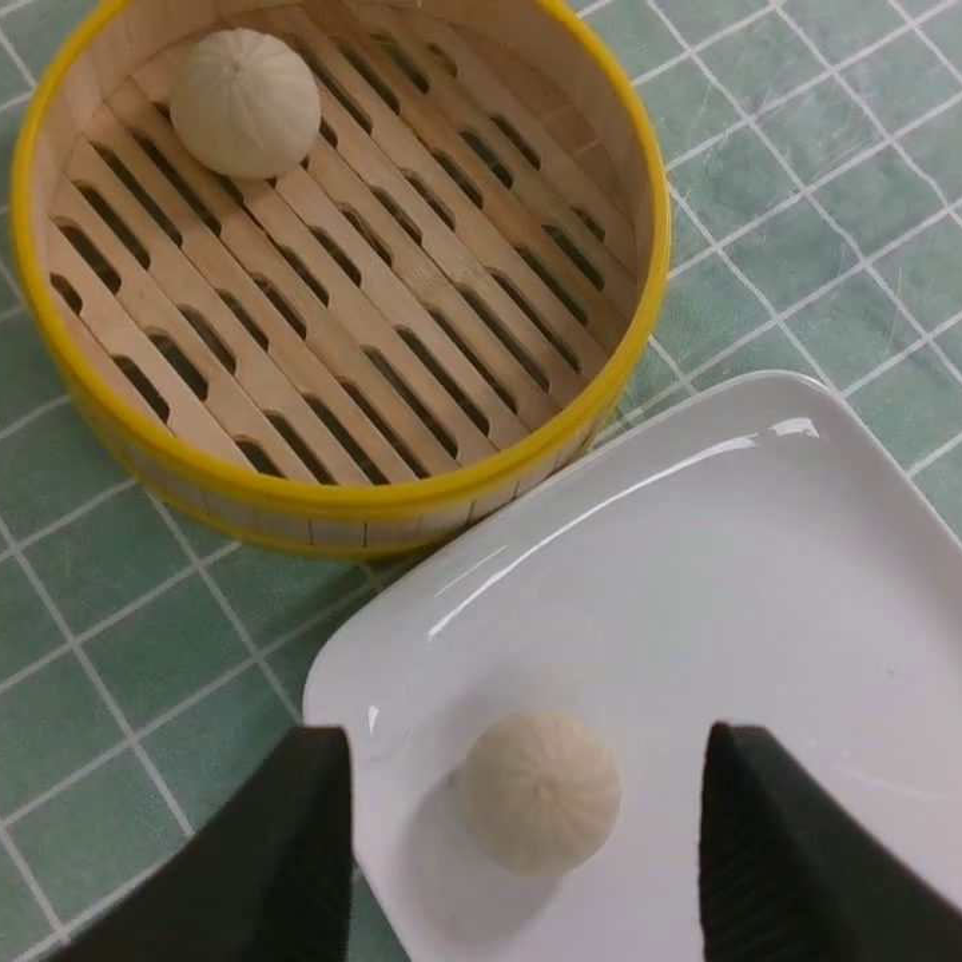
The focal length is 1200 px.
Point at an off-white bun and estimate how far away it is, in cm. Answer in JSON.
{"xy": [539, 772], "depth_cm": 37.7}
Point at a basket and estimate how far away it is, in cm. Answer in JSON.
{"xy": [349, 332], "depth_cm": 43.6}
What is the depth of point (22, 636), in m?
0.418
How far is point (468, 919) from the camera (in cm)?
39.6
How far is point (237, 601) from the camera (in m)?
0.428
